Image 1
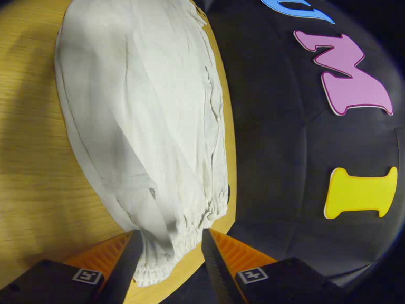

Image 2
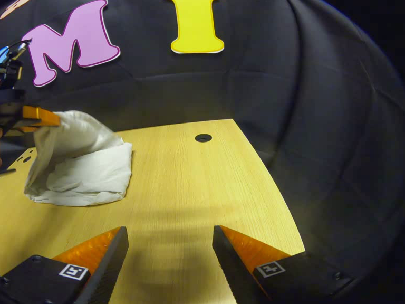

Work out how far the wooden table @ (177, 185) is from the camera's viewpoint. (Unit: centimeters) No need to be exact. 38
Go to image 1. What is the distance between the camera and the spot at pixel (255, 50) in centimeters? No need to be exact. 50
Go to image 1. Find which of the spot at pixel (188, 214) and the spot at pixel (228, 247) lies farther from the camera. spot at pixel (188, 214)
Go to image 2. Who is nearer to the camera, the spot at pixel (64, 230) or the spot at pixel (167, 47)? spot at pixel (64, 230)
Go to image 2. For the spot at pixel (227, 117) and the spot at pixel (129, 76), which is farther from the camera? spot at pixel (227, 117)
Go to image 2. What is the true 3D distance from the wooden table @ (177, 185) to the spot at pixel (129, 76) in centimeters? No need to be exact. 43
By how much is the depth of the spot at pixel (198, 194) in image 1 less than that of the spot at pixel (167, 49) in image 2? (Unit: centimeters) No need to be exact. 23
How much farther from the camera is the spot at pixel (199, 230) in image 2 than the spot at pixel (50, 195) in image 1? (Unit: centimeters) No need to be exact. 22
